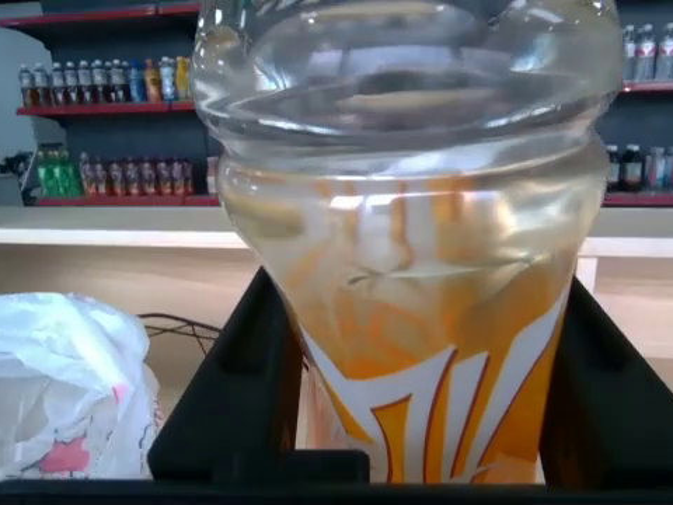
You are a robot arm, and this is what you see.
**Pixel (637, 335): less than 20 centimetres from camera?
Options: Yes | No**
No

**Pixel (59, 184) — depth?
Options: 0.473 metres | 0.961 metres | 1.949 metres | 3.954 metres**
1.949 metres

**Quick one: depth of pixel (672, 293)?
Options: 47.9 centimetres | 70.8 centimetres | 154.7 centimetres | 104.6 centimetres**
47.9 centimetres

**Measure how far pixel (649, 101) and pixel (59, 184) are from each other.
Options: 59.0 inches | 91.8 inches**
91.8 inches

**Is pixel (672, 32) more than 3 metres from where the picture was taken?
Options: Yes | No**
No

